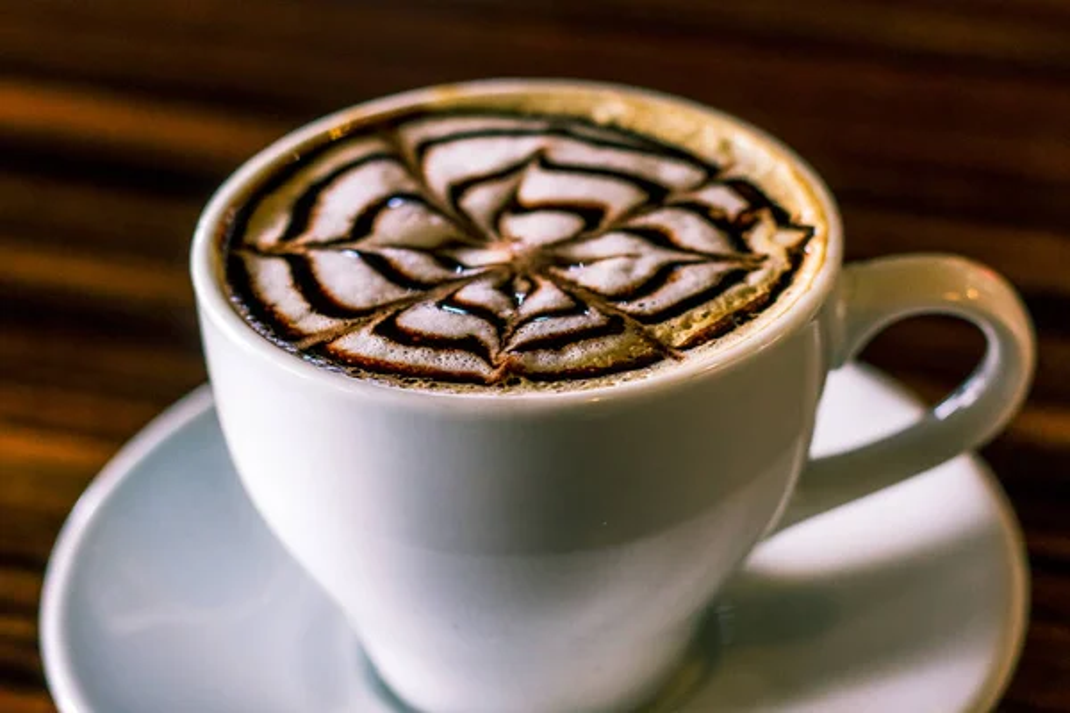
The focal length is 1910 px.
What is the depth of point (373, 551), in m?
0.25
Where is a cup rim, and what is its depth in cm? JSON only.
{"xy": [494, 400], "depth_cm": 23.8}
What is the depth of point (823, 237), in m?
0.27
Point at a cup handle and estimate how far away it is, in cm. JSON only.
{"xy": [958, 409], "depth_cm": 28.5}
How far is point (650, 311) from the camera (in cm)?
25.7
